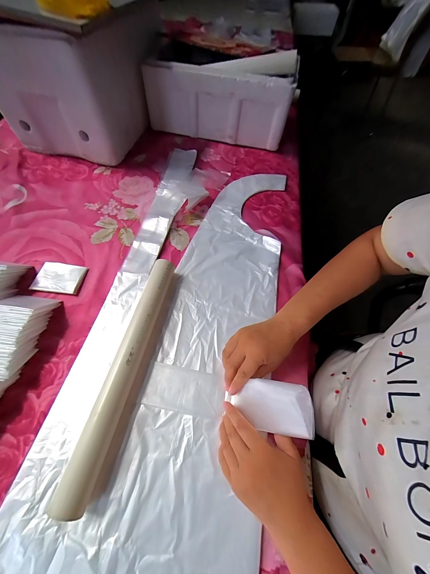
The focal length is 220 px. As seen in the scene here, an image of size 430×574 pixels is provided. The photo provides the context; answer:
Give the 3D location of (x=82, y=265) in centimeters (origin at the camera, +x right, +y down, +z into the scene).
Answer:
(-26.3, -4.1, 42.3)

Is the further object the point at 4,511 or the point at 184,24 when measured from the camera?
the point at 184,24

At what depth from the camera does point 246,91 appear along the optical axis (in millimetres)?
576

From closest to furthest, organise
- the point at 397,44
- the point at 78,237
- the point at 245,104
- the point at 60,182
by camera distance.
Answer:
the point at 78,237
the point at 60,182
the point at 245,104
the point at 397,44

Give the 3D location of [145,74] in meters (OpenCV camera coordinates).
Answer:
(-0.176, -0.523, 0.561)

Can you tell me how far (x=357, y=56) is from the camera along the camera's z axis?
1.849 m

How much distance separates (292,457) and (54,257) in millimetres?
518

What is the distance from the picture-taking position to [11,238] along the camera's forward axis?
1.434 ft

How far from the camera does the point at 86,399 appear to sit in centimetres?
30.3

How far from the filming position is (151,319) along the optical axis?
344 millimetres

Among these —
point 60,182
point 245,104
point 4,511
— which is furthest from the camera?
point 245,104

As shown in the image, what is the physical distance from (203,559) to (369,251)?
0.449 meters

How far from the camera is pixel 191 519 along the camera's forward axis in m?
0.249

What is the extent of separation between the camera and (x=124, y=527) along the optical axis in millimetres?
240

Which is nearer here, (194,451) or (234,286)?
(194,451)

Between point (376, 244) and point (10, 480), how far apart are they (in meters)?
0.586

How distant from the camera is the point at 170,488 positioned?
263 mm

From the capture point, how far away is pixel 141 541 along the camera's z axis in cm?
23.6

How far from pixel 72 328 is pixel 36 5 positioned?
0.564m

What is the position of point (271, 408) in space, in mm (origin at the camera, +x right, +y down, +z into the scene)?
(69, 152, 264)

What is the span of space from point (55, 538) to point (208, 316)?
330 millimetres

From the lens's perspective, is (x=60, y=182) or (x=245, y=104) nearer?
(x=60, y=182)

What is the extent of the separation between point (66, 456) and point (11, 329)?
0.639 ft
